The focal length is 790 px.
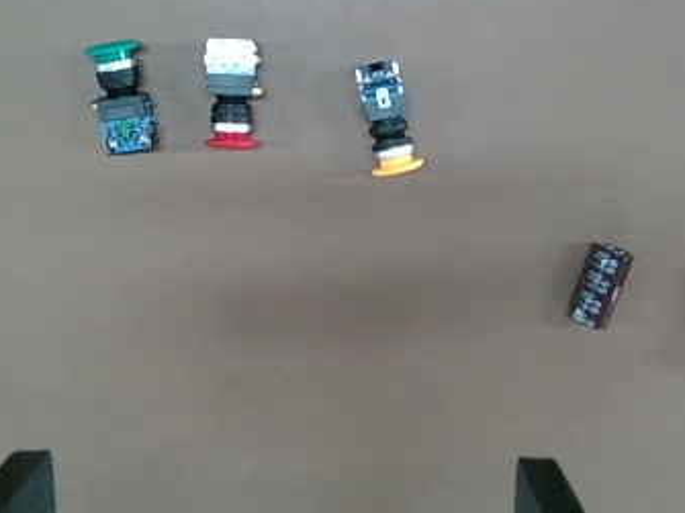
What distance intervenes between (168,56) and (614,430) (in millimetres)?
462

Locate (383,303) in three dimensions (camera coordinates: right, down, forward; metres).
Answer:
(0.032, 0.036, 0.625)

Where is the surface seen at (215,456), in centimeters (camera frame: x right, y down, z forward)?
(-10.3, 16.1, 65.8)

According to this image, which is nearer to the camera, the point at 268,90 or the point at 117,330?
the point at 268,90

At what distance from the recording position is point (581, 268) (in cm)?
62.0

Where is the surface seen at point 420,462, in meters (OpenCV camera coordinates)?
(0.064, 0.168, 0.663)

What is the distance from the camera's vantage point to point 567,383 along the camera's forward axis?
647 mm

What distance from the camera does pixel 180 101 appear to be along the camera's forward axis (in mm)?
579

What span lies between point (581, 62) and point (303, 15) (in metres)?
0.208

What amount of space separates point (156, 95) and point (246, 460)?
0.992 ft

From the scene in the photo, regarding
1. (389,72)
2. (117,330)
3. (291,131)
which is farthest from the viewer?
(117,330)

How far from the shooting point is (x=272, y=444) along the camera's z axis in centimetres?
65.6

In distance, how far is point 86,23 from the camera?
562 mm

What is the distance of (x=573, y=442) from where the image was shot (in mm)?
661

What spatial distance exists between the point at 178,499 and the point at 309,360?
0.534 ft

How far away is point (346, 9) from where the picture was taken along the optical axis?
0.562 m

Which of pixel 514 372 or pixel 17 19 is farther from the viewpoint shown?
pixel 514 372

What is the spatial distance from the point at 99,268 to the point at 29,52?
170mm

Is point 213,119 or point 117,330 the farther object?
point 117,330

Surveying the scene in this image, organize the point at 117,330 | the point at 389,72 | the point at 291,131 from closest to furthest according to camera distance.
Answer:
the point at 389,72 → the point at 291,131 → the point at 117,330

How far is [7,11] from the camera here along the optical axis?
0.558 metres

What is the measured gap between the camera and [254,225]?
0.606 m

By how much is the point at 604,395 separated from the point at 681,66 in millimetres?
267
